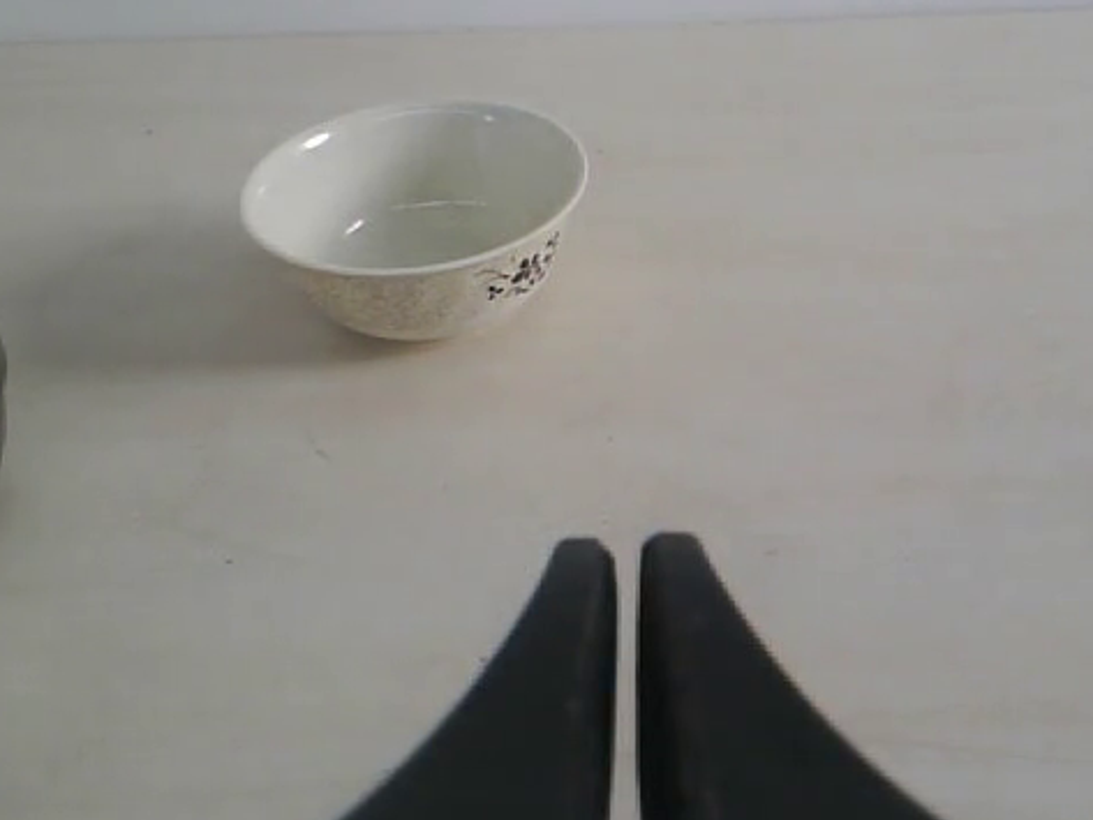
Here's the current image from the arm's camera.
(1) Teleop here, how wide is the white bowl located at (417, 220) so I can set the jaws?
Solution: 11.0 cm
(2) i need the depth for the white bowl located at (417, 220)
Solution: 47.1 cm
